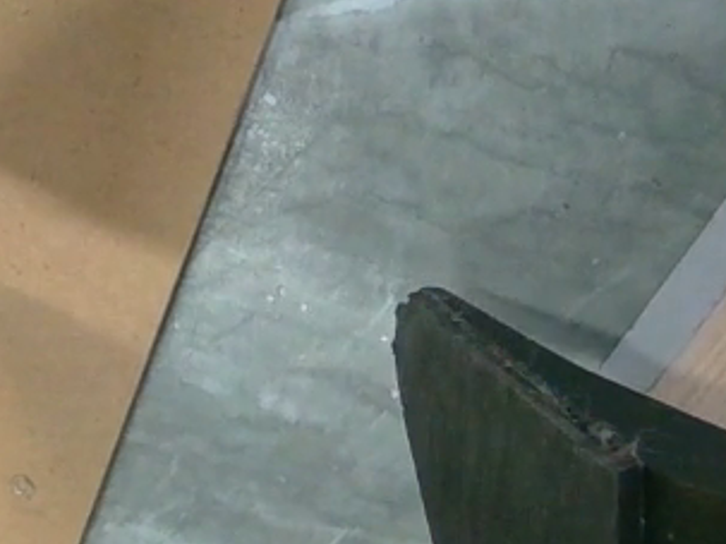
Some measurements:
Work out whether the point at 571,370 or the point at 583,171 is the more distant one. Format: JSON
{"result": "point at 583,171"}

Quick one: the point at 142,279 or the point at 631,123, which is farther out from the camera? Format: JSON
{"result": "point at 142,279"}

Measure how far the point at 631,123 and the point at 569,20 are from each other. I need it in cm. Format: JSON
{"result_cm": 1.7}

